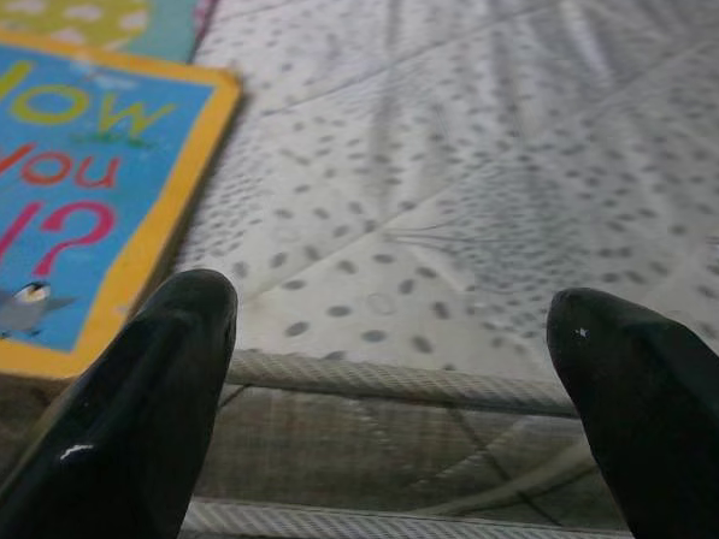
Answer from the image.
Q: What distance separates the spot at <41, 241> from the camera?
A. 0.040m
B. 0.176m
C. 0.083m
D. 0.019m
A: B
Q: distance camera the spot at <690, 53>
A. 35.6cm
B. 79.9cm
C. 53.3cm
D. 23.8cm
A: A
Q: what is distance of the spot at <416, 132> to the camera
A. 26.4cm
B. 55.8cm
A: A
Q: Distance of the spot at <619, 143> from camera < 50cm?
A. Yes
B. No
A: A
